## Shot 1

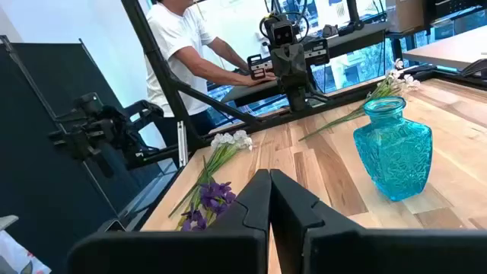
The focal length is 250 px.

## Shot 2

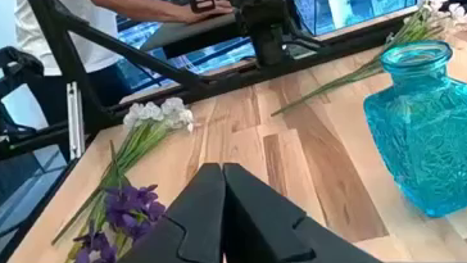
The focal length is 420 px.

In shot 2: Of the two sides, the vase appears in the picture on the right.
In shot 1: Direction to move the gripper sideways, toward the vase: right.
